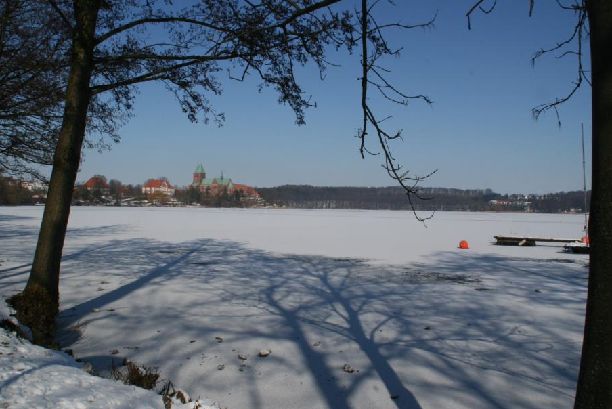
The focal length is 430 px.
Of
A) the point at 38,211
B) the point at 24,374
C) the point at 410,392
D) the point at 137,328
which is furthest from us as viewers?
the point at 38,211

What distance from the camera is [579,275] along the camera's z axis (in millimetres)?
12401

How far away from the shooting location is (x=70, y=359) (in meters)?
4.14

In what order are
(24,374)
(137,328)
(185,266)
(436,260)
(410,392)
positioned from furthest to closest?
1. (436,260)
2. (185,266)
3. (137,328)
4. (410,392)
5. (24,374)

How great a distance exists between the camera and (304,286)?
1023 centimetres

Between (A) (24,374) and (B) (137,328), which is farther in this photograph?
(B) (137,328)

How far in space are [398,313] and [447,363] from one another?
7.71 ft

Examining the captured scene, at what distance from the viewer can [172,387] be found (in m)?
3.92

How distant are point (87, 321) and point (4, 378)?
13.5ft

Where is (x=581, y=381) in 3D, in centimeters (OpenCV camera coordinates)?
(132, 84, 204)

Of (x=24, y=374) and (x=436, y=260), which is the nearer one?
(x=24, y=374)

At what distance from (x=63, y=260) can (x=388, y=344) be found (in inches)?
448

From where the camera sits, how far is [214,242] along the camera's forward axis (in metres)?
20.6

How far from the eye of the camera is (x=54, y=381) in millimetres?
3215

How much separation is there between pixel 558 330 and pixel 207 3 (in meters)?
7.47

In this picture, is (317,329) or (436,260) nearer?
(317,329)

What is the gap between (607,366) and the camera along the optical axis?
1.93 m

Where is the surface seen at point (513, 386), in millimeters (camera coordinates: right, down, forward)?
(2291, 2015, 4727)

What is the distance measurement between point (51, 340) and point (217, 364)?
2062 millimetres

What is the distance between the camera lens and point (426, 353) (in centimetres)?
574

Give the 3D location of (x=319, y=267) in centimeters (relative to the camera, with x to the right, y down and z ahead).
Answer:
(43, 193, 1313)

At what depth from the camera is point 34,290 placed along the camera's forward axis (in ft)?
21.5

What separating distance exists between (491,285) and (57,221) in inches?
376
